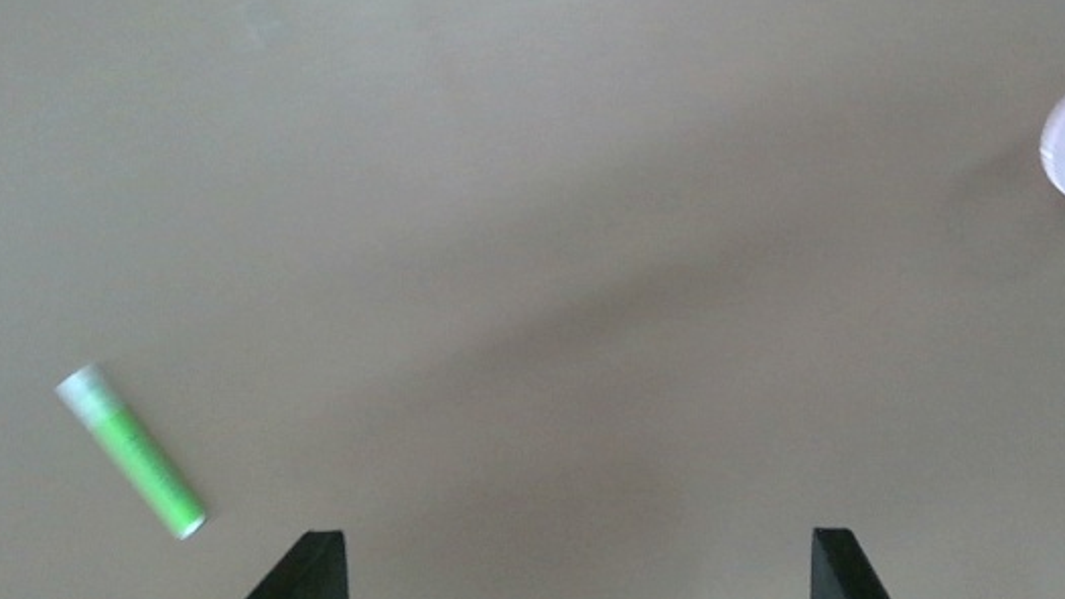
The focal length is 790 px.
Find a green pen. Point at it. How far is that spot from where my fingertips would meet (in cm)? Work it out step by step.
Where the fingertips would meet: pixel (581, 545), depth ≈ 16.4 cm
Green pen: pixel (86, 392), depth ≈ 50.9 cm
Forward = object depth − fingertip depth = 50.9 − 16.4 = 34.5 cm
Right of the fingertips ≈ -34.6 cm
Down from the fingertips ≈ 3.2 cm
Total distance = √(forward² + right² + down²) = √(34.5² + (-34.6)² + 3.2²) = 49.0 cm
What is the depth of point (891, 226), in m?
0.539
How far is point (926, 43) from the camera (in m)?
0.509
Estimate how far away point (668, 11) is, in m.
0.487
